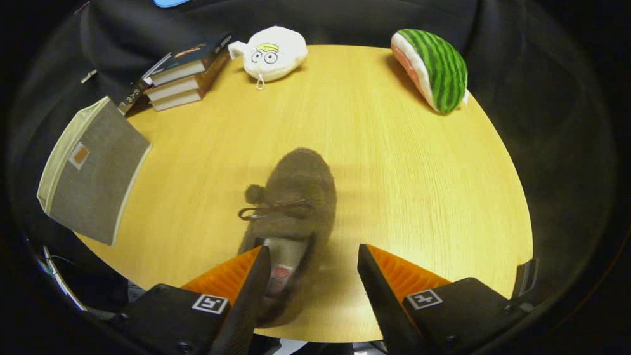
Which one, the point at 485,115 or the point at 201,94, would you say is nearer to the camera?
the point at 485,115

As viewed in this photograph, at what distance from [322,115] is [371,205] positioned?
0.676ft

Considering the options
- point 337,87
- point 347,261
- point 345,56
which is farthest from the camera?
point 345,56

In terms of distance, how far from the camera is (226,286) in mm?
89

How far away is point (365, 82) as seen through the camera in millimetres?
415

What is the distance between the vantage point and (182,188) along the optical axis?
302 mm

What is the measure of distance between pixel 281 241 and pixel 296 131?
9.08 inches

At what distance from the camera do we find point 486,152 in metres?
0.298

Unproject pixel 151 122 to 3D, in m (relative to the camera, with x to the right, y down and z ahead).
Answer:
(-0.443, -0.160, 0.415)

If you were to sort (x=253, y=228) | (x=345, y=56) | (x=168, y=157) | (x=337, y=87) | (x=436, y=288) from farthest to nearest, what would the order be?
(x=345, y=56) > (x=337, y=87) > (x=168, y=157) > (x=253, y=228) > (x=436, y=288)

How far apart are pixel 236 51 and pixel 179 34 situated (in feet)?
1.658

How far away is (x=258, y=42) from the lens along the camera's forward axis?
373mm

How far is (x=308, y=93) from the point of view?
40.4cm

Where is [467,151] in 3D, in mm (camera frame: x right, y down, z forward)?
(275, -49, 301)

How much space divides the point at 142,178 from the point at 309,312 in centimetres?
41.1

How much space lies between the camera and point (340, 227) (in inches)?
9.82

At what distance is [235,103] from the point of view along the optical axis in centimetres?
41.2

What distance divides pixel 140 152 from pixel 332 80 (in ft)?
1.549

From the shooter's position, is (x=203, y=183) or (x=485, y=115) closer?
(x=203, y=183)

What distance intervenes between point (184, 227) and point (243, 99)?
12.90 inches

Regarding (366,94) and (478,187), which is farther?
(366,94)

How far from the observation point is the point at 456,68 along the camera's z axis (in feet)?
0.907

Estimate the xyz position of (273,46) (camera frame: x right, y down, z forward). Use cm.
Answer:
(-9.4, -33.4, 37.1)
